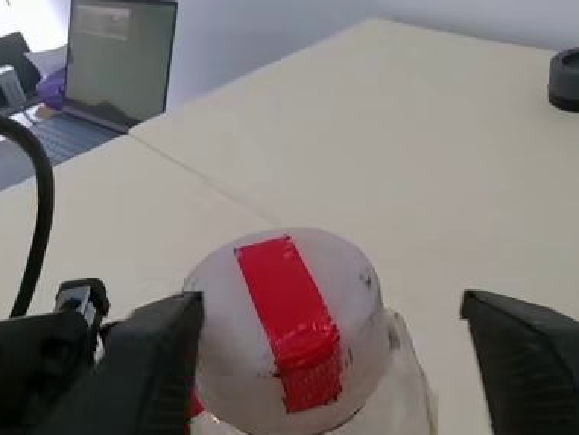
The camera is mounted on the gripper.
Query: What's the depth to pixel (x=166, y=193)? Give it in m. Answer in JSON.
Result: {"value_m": 0.532}
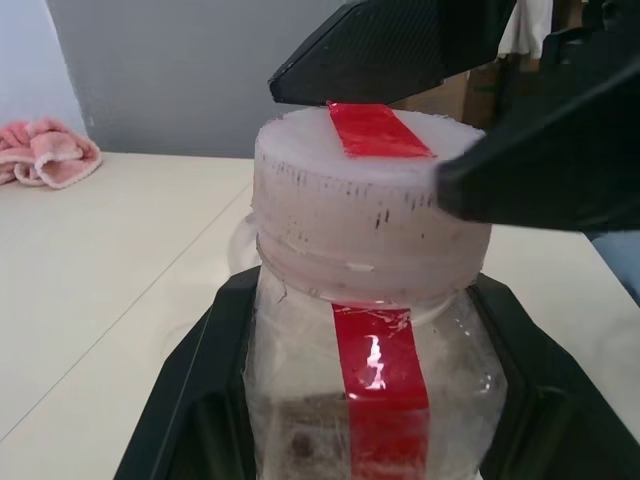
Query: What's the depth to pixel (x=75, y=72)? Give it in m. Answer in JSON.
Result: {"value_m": 0.677}
